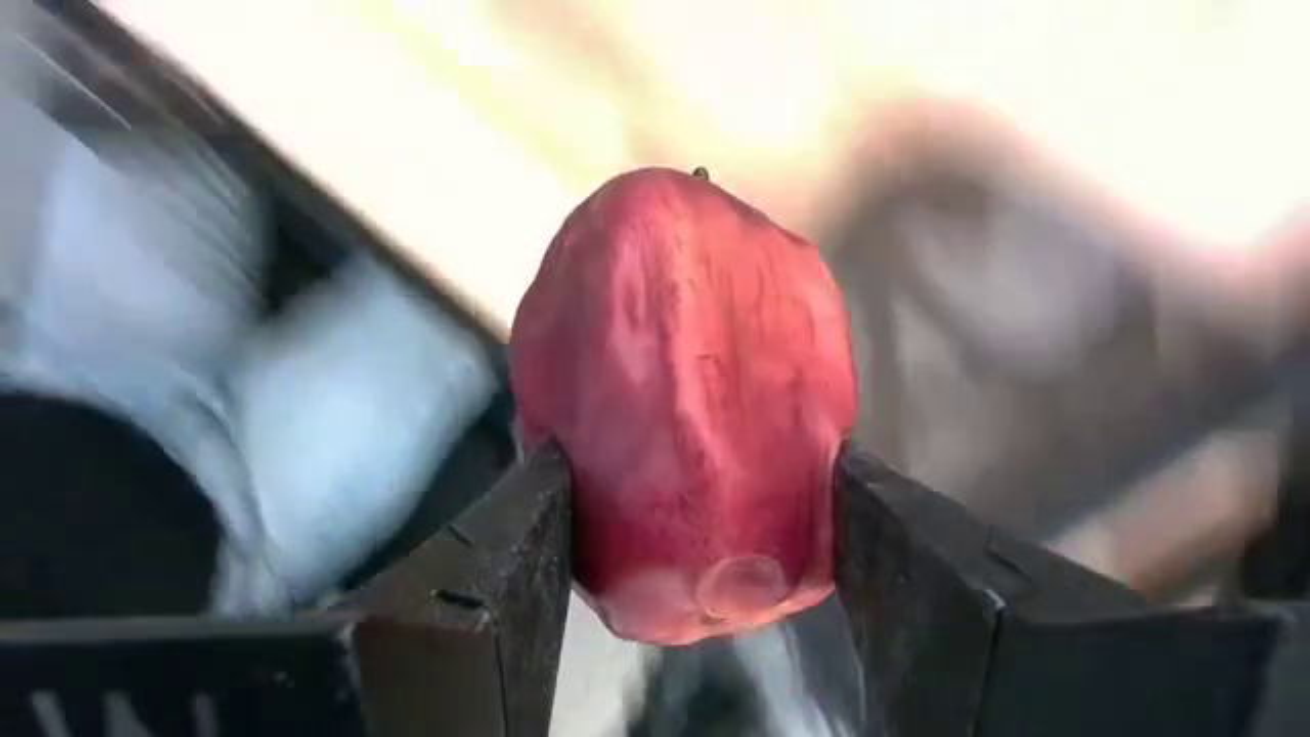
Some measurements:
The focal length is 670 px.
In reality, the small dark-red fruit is 5.2 cm wide.
